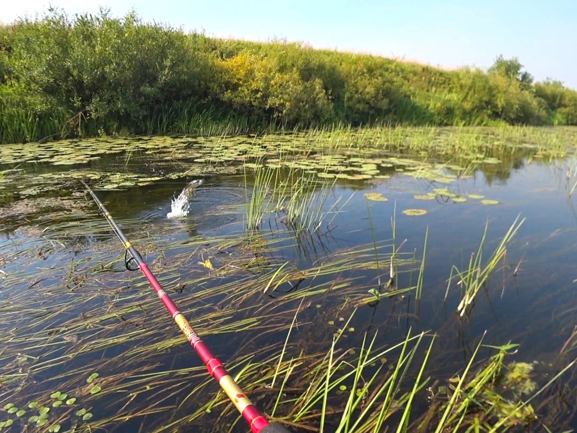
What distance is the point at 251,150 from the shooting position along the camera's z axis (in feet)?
29.0

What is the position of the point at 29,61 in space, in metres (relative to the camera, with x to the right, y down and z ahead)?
(-6.50, -3.88, 9.81)

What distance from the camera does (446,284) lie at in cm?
305

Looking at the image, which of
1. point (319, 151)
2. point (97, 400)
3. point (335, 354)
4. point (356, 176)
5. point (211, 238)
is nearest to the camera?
point (97, 400)

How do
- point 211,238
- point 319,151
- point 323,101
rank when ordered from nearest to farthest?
point 211,238 < point 319,151 < point 323,101

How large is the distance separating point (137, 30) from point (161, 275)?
995 centimetres

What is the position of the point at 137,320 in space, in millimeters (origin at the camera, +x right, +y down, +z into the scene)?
(-939, 643, 2443)

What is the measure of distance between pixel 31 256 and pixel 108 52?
329 inches

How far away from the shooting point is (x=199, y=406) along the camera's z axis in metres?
1.86

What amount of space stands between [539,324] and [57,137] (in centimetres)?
1101

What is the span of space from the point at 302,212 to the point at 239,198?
1.29m

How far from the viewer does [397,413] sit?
1.88 metres

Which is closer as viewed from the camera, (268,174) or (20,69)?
(268,174)

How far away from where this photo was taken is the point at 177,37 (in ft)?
38.6

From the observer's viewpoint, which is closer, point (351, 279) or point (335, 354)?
point (335, 354)

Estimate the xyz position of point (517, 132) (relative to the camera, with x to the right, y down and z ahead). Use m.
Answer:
(7.97, -2.92, 14.25)

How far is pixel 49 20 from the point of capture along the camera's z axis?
10.0 meters

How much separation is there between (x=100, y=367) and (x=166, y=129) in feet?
35.0

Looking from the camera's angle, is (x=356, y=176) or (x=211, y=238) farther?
(x=356, y=176)

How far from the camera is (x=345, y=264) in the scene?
10.9ft

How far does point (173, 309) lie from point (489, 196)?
4982 mm

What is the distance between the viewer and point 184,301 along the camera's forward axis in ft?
8.81

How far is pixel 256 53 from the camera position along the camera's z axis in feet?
50.7
